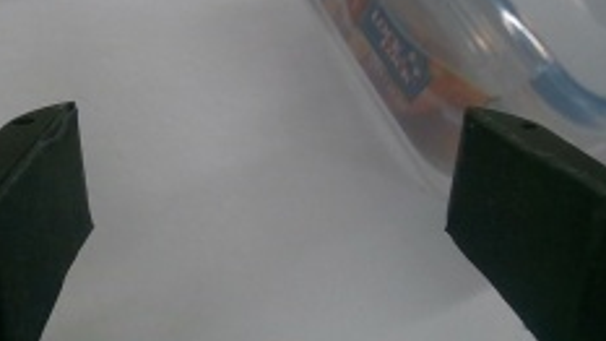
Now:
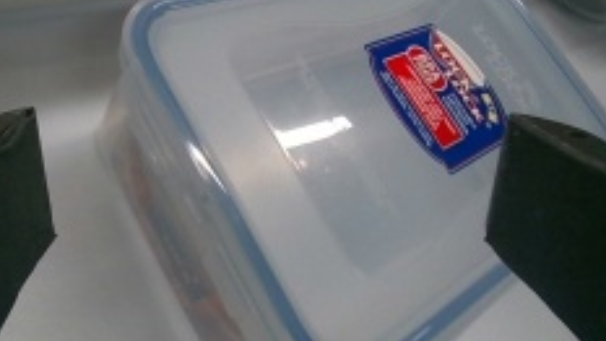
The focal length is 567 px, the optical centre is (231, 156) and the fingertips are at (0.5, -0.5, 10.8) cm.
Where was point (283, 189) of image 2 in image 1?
out of view
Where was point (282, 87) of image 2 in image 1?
out of view
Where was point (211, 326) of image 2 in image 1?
[430, 120]
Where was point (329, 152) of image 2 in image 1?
out of view
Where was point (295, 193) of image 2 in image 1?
out of view
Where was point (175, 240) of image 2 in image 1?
[396, 35]
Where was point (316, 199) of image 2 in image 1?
out of view
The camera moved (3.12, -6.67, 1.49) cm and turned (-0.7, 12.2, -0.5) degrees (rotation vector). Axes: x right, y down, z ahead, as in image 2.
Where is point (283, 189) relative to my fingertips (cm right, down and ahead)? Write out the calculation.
Match in image 1: out of view, so can't triangulate
Depth by eye ~ 15.2 cm
Right of the camera = (x - centre x) * depth / focal length = (283 - 231) * 15.2 / 567 = 1.4 cm
Down from the camera = (y - centre y) * depth / focal length = (189 - 156) * 15.2 / 567 = 0.9 cm
Offset = (right, down, depth) - fingertips = (1.4, 0.9, 15.2) - (0.5, -0.5, 10.8) = (0.9, 1.4, 4.4) cm
Between the fingers? no
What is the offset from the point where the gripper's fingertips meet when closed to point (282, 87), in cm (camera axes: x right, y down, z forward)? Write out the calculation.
Match in image 1: out of view, so can't triangulate
Depth by eye ~ 16.8 cm
Right of the camera = (x - centre x) * depth / focal length = (282 - 231) * 16.8 / 567 = 1.5 cm
Down from the camera = (y - centre y) * depth / focal length = (87 - 156) * 16.8 / 567 = -2.0 cm
Offset = (right, down, depth) - fingertips = (1.5, -2.0, 16.8) - (0.5, -0.5, 10.8) = (1.0, -1.5, 6.0) cm
Between the fingers? no
